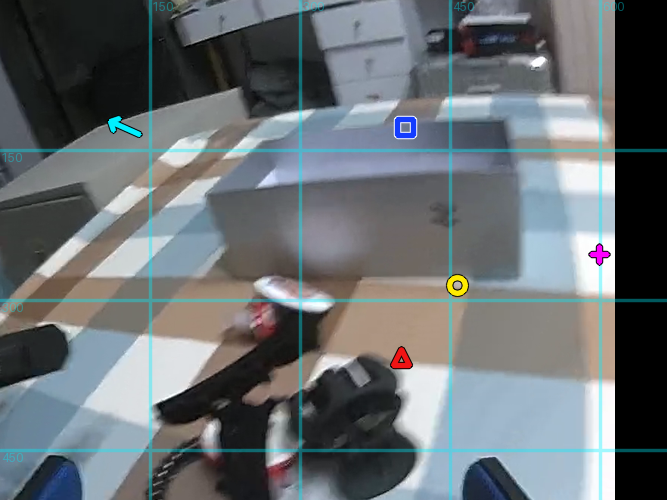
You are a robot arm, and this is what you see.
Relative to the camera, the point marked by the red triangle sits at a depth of 21.3cm.
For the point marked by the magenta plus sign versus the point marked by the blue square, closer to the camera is the point marked by the magenta plus sign.
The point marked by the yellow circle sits 24.9cm from the camera.
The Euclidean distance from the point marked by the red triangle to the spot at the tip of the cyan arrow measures 249.5cm.
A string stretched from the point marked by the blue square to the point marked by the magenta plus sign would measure 15.3cm.
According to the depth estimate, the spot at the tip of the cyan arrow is 231.8cm from the camera.
